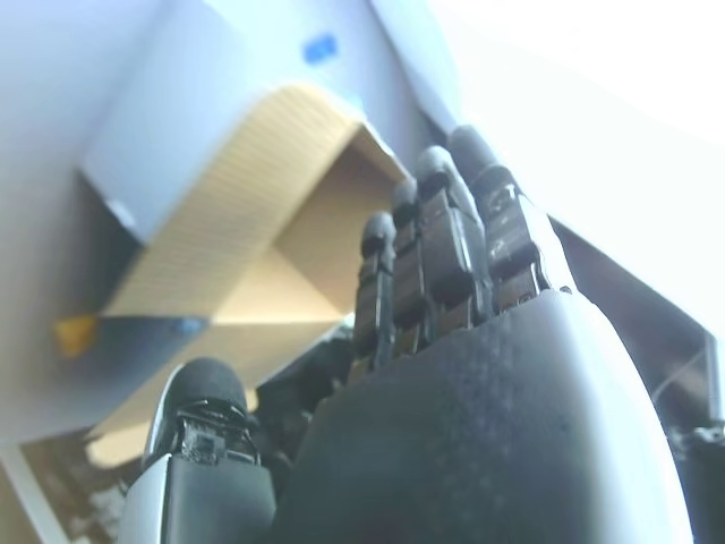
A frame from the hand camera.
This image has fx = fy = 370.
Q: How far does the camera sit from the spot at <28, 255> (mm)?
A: 276 millimeters
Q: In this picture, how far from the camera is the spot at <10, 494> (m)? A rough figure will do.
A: 0.53 meters
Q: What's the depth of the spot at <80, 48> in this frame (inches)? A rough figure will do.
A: 9 inches
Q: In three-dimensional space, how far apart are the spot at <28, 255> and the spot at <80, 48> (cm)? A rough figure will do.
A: 16 centimeters
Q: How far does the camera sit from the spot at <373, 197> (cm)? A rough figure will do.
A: 38 centimeters
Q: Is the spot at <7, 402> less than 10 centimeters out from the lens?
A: nope
